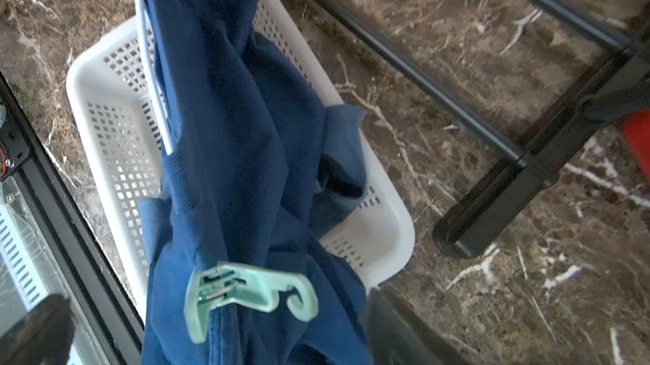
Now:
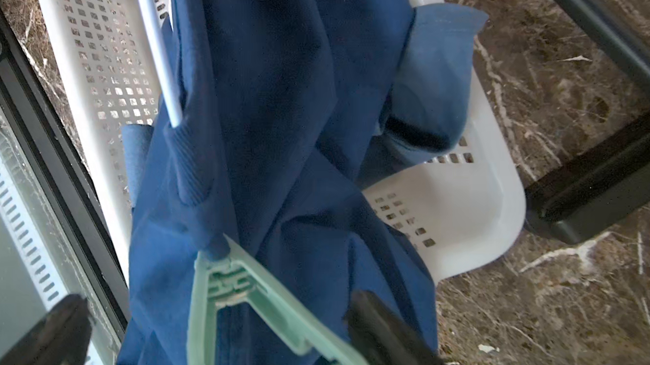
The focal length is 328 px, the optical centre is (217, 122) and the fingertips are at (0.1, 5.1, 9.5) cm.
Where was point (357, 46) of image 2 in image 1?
[295, 133]
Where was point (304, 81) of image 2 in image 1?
[262, 159]
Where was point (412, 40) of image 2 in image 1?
[328, 128]
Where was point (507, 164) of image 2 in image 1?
[398, 201]
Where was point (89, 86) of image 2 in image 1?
[110, 173]
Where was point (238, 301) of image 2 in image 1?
[226, 302]
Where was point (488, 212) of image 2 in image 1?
[393, 236]
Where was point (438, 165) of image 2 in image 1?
[365, 209]
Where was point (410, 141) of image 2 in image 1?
[343, 194]
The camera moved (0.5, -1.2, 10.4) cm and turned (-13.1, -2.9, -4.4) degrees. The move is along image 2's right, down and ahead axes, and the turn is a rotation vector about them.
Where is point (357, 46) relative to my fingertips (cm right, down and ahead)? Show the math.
In image 1: (295, 133)
Lens distortion: small
Corrected for the turn = (295, 133) rotated by (13.1, 2.9, 4.4) degrees = (316, 64)
Parallax in x = 316 - 357 = -41 px
Pixels from centre = 316 - 217 = 99 px
Depth = (focal length * move right - pixels from centre * move ahead) / parallax = (328 * 0.5 - 99 * 10.4) / (-41) = (164 - 1029.6) / (-41) = -865.6 / (-41) = 21.1 cm
Right of the camera ≈ 9.0 cm
Down from the camera ≈ -4.6 cm
Offset = (right, down, depth) - fingertips = (9.0, -4.6, 21.1) - (0.1, 5.1, 9.5) = (8.9, -9.7, 11.6) cm
Between the fingers? no
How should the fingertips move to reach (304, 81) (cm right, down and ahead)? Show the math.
In image 1: (262, 159)
Lens distortion: small
Corrected for the turn = (262, 159) rotated by (13.1, 2.9, 4.4) degrees = (279, 88)
Parallax in x = 279 - 304 = -25 px
Pixels from centre = 279 - 217 = 62 px
Depth = (focal length * move right - pixels from centre * move ahead) / parallax = (328 * 0.5 - 62 * 10.4) / (-25) = (164 - 644.8) / (-25) = -480.8 / (-25) = 19.2 cm
Right of the camera = (x - centre x) * depth / focal length = (304 - 217) * 19.2 / 328 = 5.1 cm
Down from the camera = (y - centre y) * depth / focal length = (81 - 122) * 19.2 / 328 = -2.4 cm
Offset = (right, down, depth) - fingertips = (5.1, -2.4, 19.2) - (0.1, 5.1, 9.5) = (5.0, -7.5, 9.7) cm
Between the fingers? no
